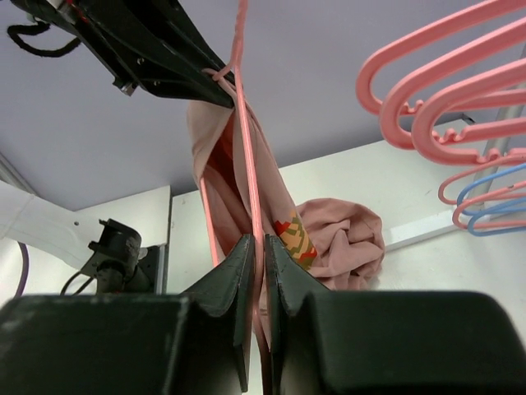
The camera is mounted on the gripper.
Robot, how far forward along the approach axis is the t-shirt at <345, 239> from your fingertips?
19.2 centimeters in the pointing direction.
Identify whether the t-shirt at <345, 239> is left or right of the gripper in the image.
Right, that's it.
